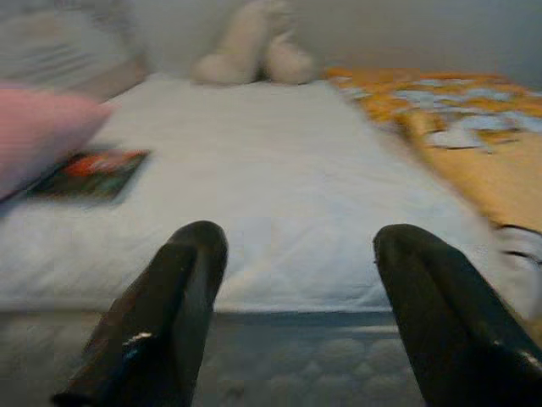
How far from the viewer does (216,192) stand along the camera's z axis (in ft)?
1.816

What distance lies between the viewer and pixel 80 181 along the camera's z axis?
555 mm

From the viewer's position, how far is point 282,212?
0.511m

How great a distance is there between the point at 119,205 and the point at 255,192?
0.665 ft

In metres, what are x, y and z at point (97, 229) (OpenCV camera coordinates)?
(-0.236, 0.033, 0.468)

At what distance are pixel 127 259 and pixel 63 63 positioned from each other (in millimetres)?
811

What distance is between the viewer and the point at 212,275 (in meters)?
0.089

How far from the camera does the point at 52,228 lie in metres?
0.466

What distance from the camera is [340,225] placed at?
49.2 centimetres

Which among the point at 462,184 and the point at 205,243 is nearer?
the point at 205,243

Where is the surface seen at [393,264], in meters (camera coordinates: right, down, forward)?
(0.032, 0.016, 0.093)

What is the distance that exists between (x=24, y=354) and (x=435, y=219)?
0.584m

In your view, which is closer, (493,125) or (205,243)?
(205,243)

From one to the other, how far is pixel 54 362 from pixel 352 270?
1.317ft

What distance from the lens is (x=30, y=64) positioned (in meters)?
0.869

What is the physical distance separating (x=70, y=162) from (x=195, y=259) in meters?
0.641

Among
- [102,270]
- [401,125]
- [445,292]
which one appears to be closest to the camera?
[445,292]

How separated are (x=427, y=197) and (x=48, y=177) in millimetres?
610

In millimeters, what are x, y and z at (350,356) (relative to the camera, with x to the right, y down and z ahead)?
(99, 198, 456)

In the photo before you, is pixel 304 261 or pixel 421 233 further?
pixel 304 261

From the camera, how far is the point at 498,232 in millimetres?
477

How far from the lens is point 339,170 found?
647 mm

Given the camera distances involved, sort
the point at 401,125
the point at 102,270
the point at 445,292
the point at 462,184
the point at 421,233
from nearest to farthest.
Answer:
1. the point at 445,292
2. the point at 421,233
3. the point at 102,270
4. the point at 462,184
5. the point at 401,125
